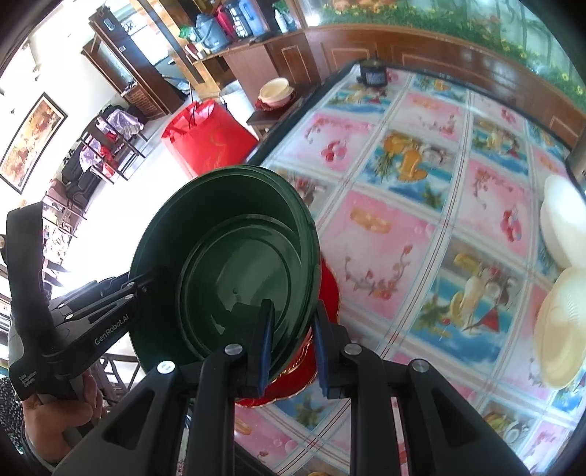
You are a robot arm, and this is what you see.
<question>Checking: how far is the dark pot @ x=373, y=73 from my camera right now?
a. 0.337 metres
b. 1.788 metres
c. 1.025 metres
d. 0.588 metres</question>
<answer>a.</answer>
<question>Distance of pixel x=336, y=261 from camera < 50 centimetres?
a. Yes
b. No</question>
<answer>a.</answer>
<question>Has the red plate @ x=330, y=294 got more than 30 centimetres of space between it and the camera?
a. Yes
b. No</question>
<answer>b.</answer>
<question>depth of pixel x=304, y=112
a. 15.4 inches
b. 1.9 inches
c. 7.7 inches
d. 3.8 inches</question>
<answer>a.</answer>
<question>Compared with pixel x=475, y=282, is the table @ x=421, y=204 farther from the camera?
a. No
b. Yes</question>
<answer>b.</answer>
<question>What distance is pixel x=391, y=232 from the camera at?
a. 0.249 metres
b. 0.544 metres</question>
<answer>a.</answer>
